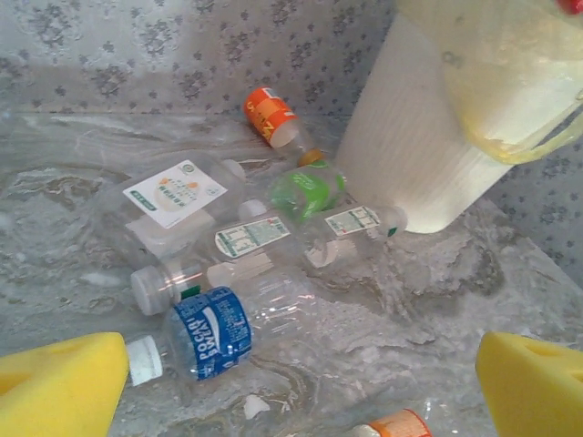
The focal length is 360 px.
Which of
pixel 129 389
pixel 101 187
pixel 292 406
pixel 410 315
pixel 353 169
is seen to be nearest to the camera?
pixel 129 389

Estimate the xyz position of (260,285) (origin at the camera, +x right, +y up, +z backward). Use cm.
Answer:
(-3.0, -5.8, -31.0)

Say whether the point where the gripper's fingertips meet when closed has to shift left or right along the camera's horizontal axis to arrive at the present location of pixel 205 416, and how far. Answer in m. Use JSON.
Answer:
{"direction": "left", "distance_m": 0.073}

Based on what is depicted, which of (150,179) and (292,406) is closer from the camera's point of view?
(292,406)

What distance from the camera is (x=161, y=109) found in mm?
545

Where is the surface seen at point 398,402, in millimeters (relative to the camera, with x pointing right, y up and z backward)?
(99, -178, -343)

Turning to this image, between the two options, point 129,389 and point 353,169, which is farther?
point 353,169

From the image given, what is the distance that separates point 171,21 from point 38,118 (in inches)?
8.10

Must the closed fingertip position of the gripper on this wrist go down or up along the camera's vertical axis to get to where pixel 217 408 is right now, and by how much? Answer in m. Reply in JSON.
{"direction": "down", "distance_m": 0.119}

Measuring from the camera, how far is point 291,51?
57.9 centimetres

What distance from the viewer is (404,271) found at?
0.470 metres

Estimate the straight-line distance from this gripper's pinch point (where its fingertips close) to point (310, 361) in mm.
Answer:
269

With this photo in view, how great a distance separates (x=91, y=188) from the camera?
0.391m

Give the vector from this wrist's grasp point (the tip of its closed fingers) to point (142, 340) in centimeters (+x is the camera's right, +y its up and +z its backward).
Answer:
(-11.5, -5.4, -16.9)

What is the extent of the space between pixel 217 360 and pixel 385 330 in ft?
0.672

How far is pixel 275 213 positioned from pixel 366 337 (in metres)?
0.165

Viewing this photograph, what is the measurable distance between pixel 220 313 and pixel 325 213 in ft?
0.576

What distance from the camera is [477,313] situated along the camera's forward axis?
18.20 inches

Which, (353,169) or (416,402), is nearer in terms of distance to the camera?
(416,402)

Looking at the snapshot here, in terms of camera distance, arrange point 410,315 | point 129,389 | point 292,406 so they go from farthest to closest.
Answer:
1. point 410,315
2. point 292,406
3. point 129,389

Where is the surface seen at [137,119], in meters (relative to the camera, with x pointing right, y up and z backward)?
(-0.221, 0.138, -0.494)

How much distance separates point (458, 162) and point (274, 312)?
0.282 meters

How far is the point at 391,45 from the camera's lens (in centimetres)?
42.8

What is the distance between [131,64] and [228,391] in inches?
16.78

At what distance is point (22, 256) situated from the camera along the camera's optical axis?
0.316 meters

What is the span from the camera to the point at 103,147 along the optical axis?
0.438m

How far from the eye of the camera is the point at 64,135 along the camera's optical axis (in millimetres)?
430
